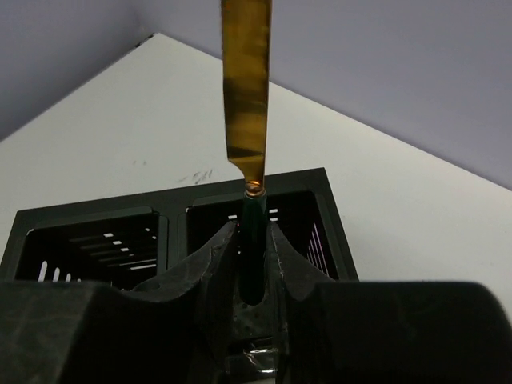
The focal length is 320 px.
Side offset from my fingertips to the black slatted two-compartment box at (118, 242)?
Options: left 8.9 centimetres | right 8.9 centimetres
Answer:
left 8.9 centimetres
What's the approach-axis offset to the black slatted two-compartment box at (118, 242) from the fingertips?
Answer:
2.2 centimetres.
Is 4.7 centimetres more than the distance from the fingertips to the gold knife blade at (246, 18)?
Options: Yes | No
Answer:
No
